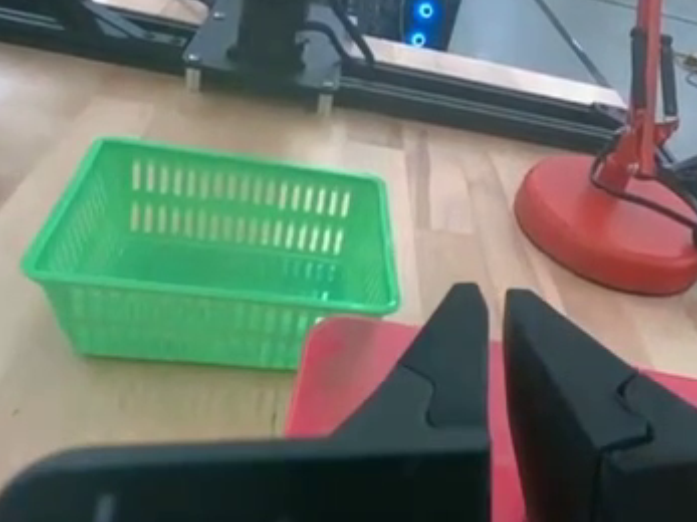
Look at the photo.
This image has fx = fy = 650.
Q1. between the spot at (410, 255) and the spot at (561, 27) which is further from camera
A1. spot at (561, 27)

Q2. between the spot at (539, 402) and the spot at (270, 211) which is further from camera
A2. spot at (270, 211)

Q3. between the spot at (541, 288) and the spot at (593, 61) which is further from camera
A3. spot at (593, 61)

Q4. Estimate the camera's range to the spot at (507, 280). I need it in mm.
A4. 415

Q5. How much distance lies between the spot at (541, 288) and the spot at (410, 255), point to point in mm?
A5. 88

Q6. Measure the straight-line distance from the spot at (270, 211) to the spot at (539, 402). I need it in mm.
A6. 305

